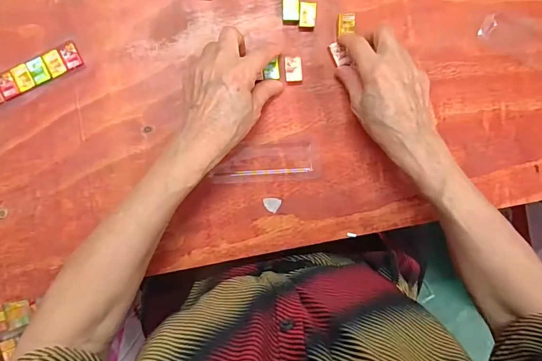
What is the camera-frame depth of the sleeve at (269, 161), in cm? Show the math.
Opposite edges: (213, 171), (315, 163)
Real size across the view ≈ 10.8 cm
Size in the image = √((315 - 213)² + (171 - 163)²) = 102 px
Focal length ≈ 380 px
Distance = focal length × real size / size in the image = 380 × 10.8 / 102 = 40.2 cm
